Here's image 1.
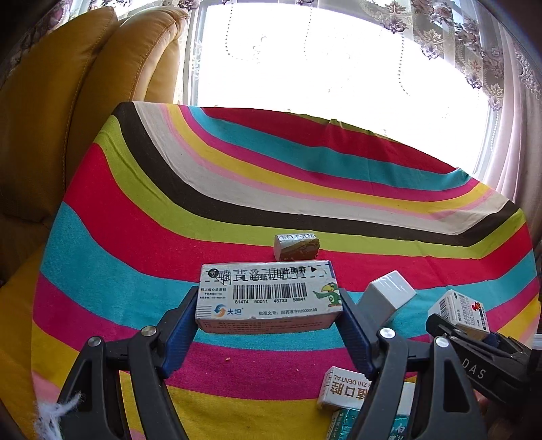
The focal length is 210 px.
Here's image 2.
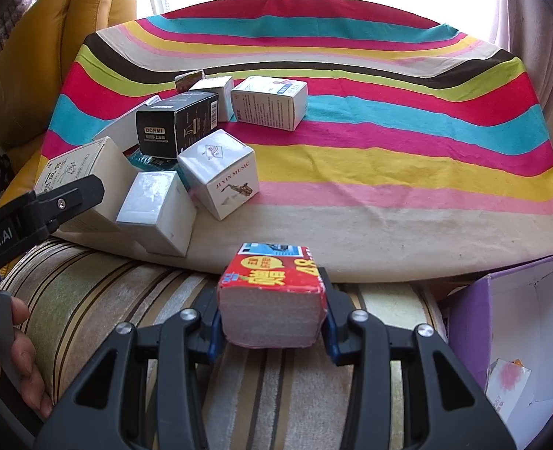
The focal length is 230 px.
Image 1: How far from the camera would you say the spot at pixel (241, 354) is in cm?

14.3 cm from the camera.

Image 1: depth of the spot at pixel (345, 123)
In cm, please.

Roughly 44.4 cm.

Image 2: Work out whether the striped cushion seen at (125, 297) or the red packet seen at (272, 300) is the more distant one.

The farther one is the striped cushion.

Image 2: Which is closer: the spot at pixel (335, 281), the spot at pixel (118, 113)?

I'd say the spot at pixel (335, 281).

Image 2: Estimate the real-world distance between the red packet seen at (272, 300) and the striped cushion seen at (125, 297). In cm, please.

My estimate is 10.7 cm.

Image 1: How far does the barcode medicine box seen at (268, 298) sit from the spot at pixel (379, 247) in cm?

Somewhere around 24.3 cm.

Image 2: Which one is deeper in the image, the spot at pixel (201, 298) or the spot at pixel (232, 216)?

The spot at pixel (232, 216) is further.

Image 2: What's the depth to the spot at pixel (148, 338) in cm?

Depth: 6.6 cm.

